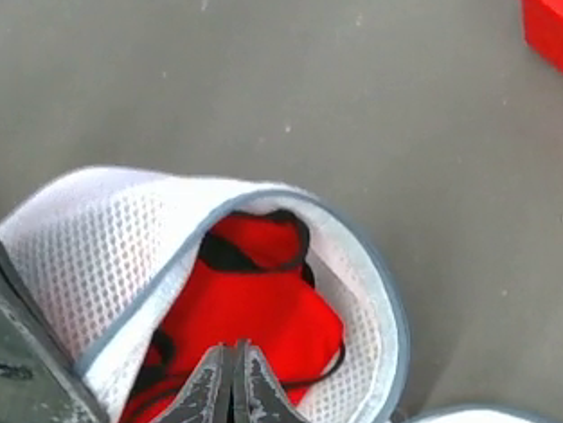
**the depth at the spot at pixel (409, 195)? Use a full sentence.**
The estimated depth of the spot at pixel (409, 195) from the camera is 401 mm.

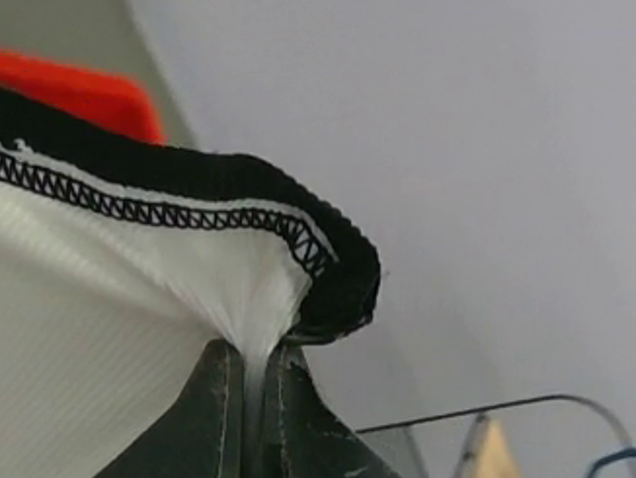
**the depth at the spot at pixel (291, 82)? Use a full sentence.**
The estimated depth of the spot at pixel (291, 82) from the camera is 694 mm.

